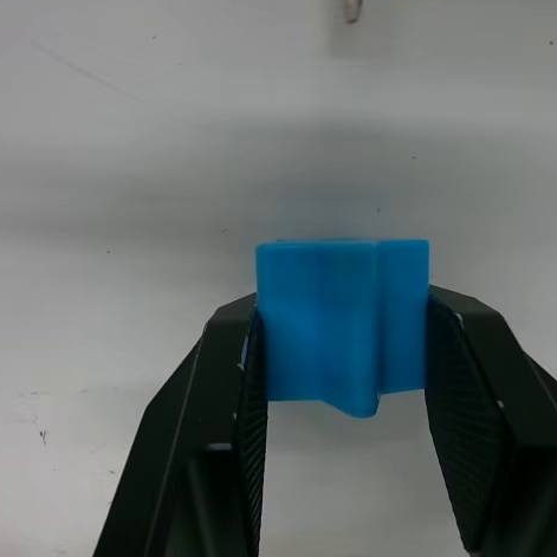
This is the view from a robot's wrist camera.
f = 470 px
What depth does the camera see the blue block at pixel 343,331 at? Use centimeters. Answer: 7.9
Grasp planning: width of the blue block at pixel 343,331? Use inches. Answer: 1.1
